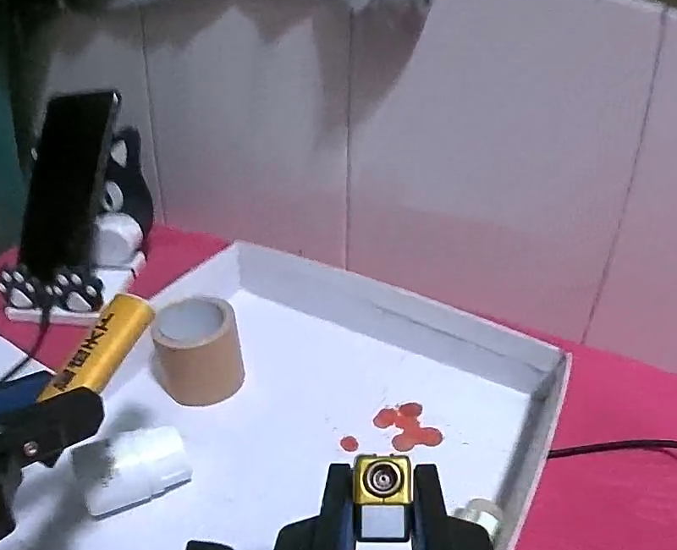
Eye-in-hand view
- Camera distance of pixel (285, 133)?
- Approx. 39.3cm
- What is the distance between pixel (568, 57) and pixel (285, 133), measured point to point?
- Approx. 21.3cm
- What depth does the camera see pixel (17, 130) at?
- Approx. 48.8cm
- What's the depth to pixel (85, 523)?
- Approx. 23.2cm
- Which lies at the greater depth: pixel (539, 319) or pixel (568, 57)?
- Pixel (539, 319)
- Of the two, pixel (151, 57) and pixel (440, 352), which is closest to the camera?
- Pixel (440, 352)
- how far away is pixel (85, 523) from pixel (17, 130)
- Approx. 44.9cm
- dist pixel (440, 352) to pixel (539, 319)?
- Approx. 9.3cm
